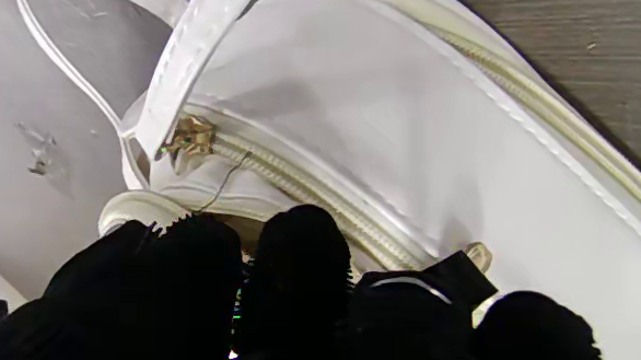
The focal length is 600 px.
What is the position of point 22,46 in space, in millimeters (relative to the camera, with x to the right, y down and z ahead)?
(-174, -79, 336)

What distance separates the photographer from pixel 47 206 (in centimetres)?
52.7

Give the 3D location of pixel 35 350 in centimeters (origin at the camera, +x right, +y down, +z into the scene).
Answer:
(-3.9, 2.3, 7.5)

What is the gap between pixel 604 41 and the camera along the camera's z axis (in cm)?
18.2

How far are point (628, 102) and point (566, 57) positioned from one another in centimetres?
2.2

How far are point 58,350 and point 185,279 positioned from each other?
30 millimetres

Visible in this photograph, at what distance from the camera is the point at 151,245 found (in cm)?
10.5

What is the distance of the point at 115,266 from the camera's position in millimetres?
96

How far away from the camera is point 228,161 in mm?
163

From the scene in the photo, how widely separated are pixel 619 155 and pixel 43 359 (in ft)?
0.585

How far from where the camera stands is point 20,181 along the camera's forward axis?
1.703 ft

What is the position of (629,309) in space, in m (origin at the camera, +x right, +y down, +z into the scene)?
(0.091, 0.040, 0.195)

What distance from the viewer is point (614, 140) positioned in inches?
7.97

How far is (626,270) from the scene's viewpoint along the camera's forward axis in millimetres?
195

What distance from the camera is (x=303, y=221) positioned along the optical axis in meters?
0.128

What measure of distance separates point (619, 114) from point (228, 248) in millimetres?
132

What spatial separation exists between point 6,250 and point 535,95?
2.559ft
